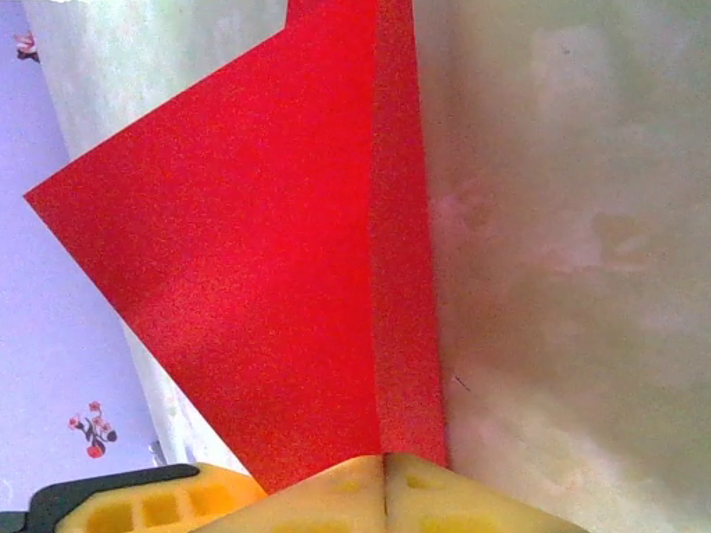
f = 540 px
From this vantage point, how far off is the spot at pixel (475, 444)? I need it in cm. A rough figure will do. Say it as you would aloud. Twelve centimetres
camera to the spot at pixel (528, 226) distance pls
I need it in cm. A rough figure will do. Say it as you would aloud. Nine centimetres
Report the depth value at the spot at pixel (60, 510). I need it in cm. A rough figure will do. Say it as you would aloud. Thirteen centimetres
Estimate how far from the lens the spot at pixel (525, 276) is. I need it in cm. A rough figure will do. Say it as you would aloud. Ten centimetres
